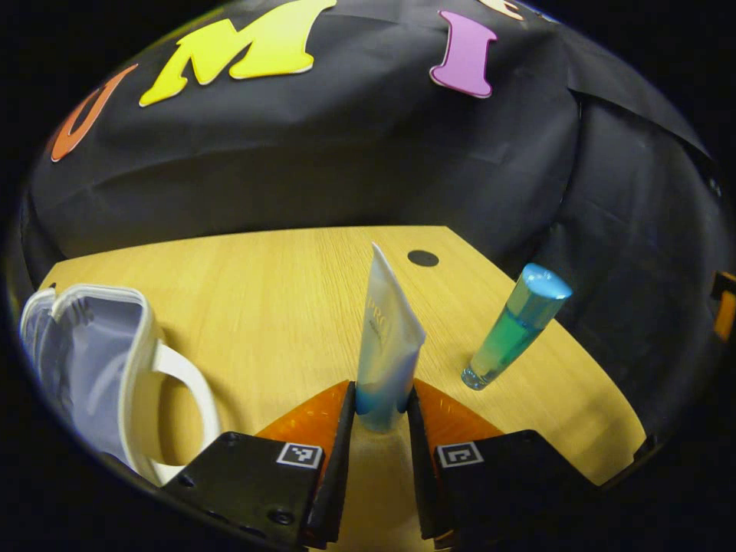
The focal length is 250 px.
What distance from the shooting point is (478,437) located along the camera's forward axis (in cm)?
6.7

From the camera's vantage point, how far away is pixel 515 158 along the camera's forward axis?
44.2 centimetres

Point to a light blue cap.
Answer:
(542, 290)

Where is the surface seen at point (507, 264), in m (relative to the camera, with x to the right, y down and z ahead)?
(0.404, -0.041, 0.628)

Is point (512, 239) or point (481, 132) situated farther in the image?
point (512, 239)

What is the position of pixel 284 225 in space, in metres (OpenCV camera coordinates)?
(-0.157, -0.107, 0.433)

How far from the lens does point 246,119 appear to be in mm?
274

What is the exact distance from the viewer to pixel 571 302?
54.4 centimetres

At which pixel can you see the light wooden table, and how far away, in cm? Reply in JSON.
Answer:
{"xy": [264, 306], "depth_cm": 25.5}

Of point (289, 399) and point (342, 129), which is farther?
point (342, 129)

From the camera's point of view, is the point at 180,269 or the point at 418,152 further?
the point at 418,152

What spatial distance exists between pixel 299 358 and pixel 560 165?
2.432 feet

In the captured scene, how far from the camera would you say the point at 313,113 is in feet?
0.991

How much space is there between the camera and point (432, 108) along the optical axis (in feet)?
1.125

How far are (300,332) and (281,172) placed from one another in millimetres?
300

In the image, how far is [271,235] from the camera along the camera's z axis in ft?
1.330

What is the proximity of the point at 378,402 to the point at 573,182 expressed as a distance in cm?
70.7

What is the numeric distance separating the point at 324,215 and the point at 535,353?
42.4cm

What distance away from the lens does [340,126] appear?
331mm
